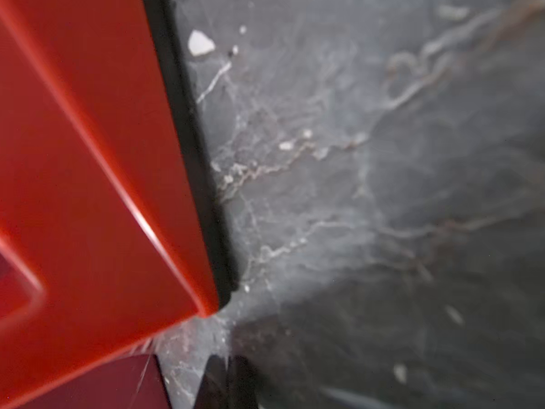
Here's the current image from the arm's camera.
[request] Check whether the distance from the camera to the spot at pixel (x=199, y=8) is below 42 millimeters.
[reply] No
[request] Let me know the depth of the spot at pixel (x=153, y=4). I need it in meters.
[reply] Around 0.068 meters
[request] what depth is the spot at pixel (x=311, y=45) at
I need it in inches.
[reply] Around 2.0 inches
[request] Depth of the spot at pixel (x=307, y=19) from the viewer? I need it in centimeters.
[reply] Around 5.1 centimeters
